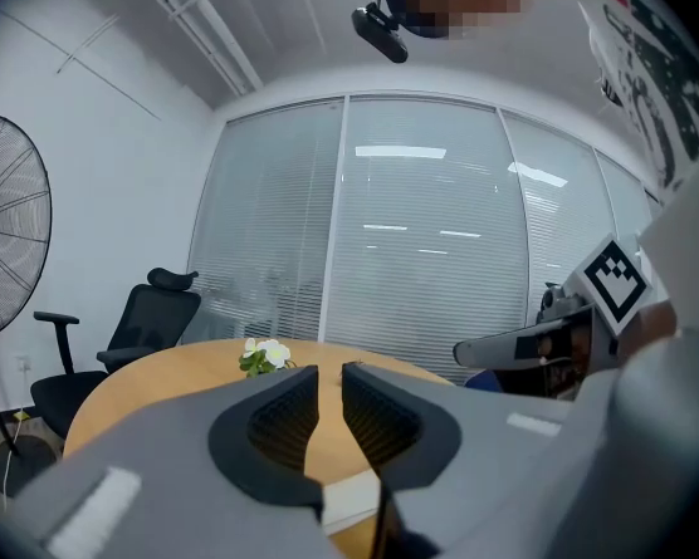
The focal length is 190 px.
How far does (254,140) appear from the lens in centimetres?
112.4

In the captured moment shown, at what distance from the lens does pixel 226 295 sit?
1.070 m

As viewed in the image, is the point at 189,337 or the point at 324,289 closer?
the point at 324,289

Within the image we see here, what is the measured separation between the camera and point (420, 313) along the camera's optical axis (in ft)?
3.053

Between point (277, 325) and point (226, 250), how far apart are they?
609 millimetres

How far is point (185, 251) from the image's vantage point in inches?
43.92

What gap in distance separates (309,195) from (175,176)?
3.642 ft

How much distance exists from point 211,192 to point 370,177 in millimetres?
1167

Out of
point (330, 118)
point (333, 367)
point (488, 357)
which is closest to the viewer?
point (488, 357)

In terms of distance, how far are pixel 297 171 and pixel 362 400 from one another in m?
1.272

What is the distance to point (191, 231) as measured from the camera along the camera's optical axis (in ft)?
3.738

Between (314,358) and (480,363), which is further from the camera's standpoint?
(314,358)

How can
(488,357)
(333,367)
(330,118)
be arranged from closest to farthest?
1. (488,357)
2. (333,367)
3. (330,118)

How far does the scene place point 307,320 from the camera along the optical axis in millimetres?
1001

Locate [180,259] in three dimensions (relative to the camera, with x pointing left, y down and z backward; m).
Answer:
(1.238, -0.145, -1.080)

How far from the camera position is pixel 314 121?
1077 millimetres

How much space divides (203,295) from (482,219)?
1.809 m

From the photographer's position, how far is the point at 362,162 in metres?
1.011

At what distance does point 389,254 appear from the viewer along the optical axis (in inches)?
38.08

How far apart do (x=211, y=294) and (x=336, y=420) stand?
3.845 feet

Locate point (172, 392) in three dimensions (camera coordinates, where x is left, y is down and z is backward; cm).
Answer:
(39.5, 26.6, -28.8)

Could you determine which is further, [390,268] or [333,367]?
[390,268]

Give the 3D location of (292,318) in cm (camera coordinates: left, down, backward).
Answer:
(31.7, 22.0, -101.3)
